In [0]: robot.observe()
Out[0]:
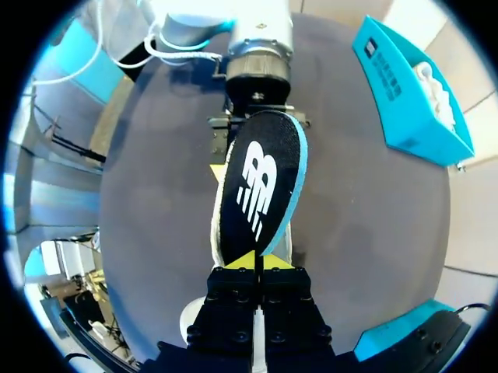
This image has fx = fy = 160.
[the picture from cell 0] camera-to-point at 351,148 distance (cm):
25.5
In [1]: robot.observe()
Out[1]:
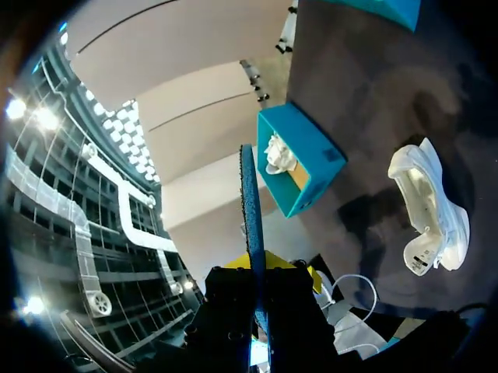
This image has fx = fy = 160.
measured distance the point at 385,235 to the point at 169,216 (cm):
188.6
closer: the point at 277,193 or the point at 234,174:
point at 277,193
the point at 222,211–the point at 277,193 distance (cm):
105.8
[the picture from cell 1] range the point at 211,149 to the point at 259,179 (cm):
81.7
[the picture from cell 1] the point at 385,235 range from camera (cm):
36.4
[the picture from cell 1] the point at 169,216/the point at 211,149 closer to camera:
point at 169,216
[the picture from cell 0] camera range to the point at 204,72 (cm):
28.3
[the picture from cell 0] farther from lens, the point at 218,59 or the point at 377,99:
point at 377,99
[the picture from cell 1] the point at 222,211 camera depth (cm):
169.2
